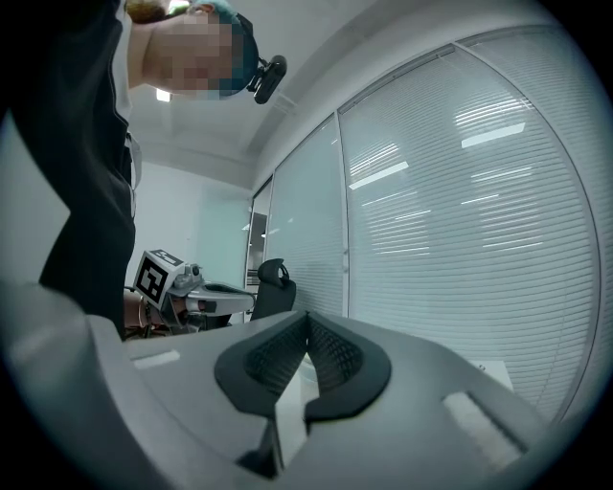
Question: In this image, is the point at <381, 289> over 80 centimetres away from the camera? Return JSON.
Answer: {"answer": false}

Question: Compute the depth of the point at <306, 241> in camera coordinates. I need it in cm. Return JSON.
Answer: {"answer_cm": 104.3}

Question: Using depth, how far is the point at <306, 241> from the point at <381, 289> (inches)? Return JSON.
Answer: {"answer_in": 24.1}

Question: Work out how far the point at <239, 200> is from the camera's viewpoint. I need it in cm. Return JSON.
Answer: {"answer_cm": 234.3}

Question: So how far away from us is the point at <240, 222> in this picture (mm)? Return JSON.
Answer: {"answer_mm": 2318}

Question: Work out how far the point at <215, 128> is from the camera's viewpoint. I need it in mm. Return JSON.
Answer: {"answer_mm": 1950}

